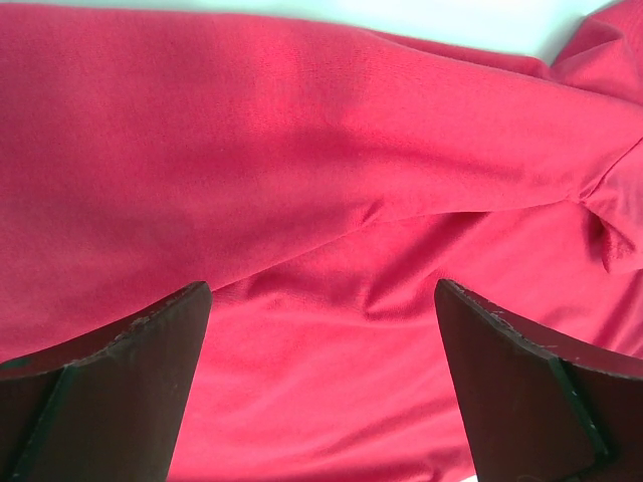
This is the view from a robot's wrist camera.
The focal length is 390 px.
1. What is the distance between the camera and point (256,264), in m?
Maybe 0.172 meters.
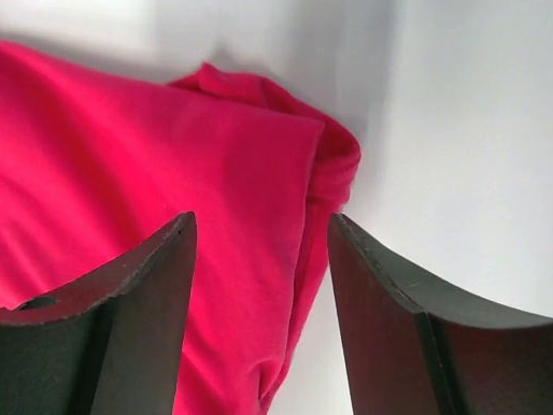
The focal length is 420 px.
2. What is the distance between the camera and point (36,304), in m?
Maybe 0.073 meters.
